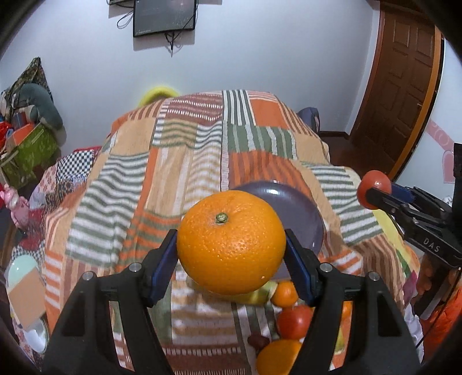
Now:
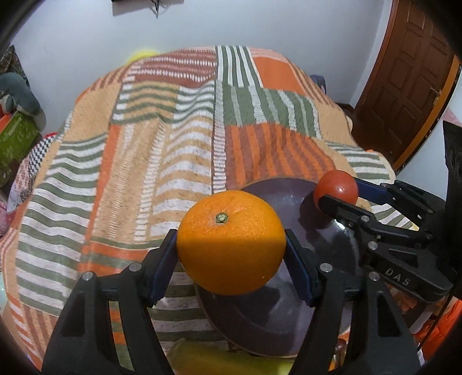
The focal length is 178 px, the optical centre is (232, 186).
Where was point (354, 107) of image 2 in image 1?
[349, 133]
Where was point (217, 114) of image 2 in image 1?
[223, 144]
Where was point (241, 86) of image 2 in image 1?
[240, 124]
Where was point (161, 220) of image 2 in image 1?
[190, 201]
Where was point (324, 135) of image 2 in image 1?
[300, 157]
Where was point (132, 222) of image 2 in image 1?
[170, 204]
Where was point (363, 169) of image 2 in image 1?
[326, 177]
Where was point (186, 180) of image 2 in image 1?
[205, 181]
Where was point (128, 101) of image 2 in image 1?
[162, 131]
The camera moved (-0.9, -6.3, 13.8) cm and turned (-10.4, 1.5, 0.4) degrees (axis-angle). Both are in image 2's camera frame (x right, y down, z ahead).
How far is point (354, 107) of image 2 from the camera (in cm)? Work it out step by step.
In image 1: (349, 133)
Lens distortion: too large to triangulate
Estimated depth: about 158.2 cm
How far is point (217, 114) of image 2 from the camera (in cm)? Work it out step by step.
In image 1: (223, 144)
Lens distortion: too large to triangulate
Estimated depth: about 26.9 cm
